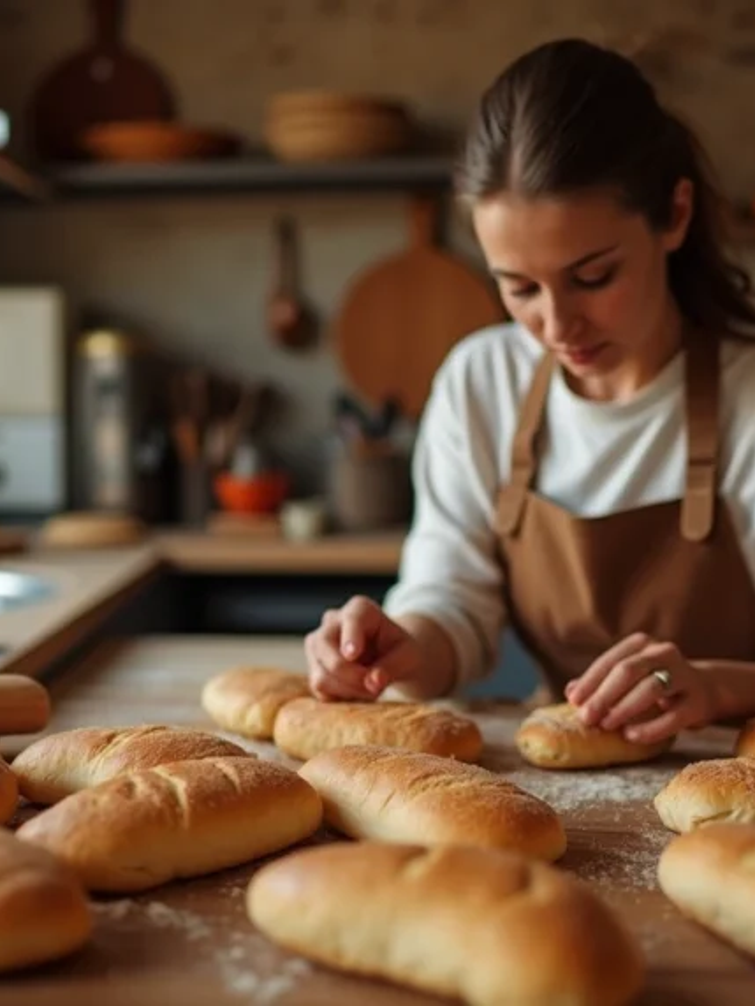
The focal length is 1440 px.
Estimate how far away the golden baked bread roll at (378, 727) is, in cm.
141.9
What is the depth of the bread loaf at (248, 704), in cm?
157.0
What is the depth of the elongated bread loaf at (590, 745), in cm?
141.4
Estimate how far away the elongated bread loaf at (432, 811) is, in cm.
112.7
